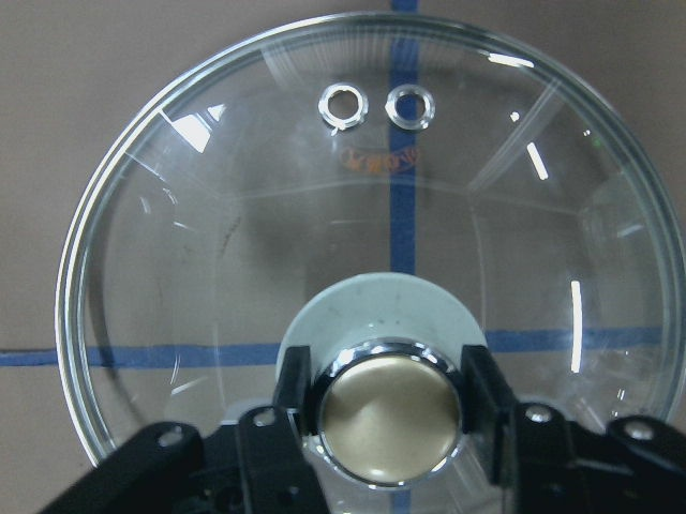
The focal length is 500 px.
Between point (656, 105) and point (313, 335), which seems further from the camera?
point (656, 105)

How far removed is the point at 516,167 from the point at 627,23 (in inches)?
2.56

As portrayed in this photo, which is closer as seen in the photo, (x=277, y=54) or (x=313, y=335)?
(x=313, y=335)

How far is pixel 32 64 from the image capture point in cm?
18.2

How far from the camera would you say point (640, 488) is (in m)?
0.096

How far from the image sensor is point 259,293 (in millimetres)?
207

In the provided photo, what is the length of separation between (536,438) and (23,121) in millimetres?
202

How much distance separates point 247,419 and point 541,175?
0.148 metres

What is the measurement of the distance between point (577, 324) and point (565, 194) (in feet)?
0.187

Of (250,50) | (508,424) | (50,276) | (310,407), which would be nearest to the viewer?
(508,424)

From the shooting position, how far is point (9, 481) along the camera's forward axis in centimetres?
22.7

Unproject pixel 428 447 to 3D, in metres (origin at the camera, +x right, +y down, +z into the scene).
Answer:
(0.021, 0.052, 0.135)

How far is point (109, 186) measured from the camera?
18.9 cm

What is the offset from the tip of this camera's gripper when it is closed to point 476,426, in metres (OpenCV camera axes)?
(0.024, 0.010, -0.018)

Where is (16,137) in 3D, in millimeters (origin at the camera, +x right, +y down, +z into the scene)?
(-127, -44, 188)

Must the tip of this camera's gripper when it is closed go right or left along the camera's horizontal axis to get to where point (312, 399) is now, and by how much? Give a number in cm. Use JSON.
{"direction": "left", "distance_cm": 2.2}

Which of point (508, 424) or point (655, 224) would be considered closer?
point (508, 424)

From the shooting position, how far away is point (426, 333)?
147 millimetres

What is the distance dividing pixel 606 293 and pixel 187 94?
0.606 ft

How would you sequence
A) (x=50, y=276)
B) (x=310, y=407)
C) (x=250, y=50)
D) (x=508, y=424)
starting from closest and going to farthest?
(x=508, y=424), (x=310, y=407), (x=250, y=50), (x=50, y=276)

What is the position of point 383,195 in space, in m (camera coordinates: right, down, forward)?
(0.012, -0.024, 0.198)

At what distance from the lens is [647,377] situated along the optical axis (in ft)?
0.691

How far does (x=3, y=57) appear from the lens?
181mm

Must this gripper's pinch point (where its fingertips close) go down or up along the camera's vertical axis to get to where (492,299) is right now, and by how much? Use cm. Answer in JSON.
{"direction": "up", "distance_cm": 2.0}

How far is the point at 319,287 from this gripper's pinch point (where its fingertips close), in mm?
60

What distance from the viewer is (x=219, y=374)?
21.6 centimetres

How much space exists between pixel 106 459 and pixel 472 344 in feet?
0.344
